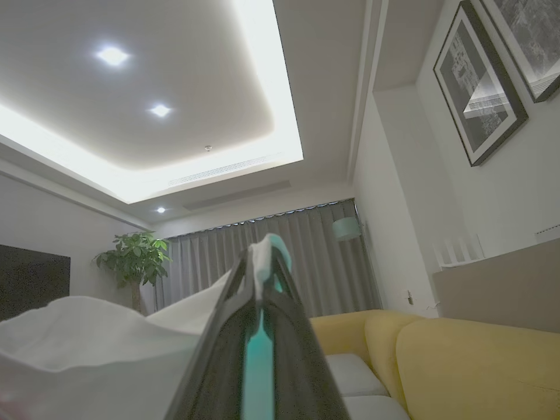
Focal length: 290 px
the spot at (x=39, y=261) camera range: 2279 millimetres.
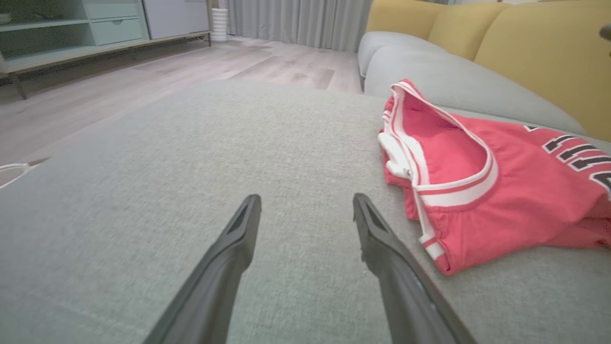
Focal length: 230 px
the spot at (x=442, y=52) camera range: 1259 millimetres.
